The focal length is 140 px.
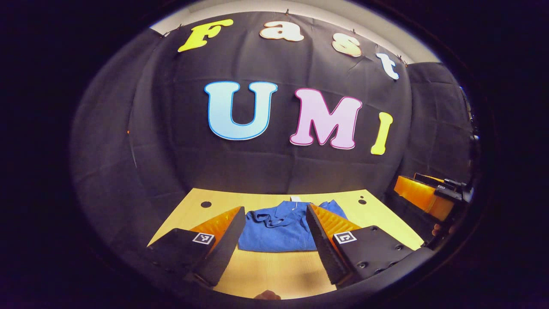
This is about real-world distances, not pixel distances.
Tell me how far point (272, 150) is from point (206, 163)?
35.7cm

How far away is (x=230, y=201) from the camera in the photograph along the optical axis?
646 mm

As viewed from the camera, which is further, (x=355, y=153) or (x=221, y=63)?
(x=355, y=153)

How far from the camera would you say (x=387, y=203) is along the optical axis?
81.4cm

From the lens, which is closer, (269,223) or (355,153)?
(269,223)

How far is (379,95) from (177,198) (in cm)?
147.9

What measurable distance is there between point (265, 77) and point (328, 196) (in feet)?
2.59

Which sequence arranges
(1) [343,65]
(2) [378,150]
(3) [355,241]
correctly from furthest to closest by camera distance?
(2) [378,150] → (1) [343,65] → (3) [355,241]

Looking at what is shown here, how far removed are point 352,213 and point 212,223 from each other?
678 mm

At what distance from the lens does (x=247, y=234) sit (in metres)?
0.42

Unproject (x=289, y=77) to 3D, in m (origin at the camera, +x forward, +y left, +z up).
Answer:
(0.546, -0.073, 0.433)

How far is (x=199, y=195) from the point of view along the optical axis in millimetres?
658

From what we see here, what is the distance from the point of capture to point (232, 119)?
594 millimetres

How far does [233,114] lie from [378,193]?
3.798 ft

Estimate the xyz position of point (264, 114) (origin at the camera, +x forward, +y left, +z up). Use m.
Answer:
(0.601, 0.045, 0.227)

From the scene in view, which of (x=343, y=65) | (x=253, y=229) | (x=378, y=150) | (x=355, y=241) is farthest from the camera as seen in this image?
(x=378, y=150)

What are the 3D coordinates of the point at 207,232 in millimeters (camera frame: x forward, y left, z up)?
(82, 51, -65)

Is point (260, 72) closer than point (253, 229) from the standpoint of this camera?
No

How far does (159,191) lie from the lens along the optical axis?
2.063 ft

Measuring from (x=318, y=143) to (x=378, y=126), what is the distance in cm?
40.6

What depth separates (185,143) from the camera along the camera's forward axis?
0.62m

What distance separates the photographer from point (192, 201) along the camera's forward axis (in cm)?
58.7

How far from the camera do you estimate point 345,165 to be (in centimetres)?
69.7
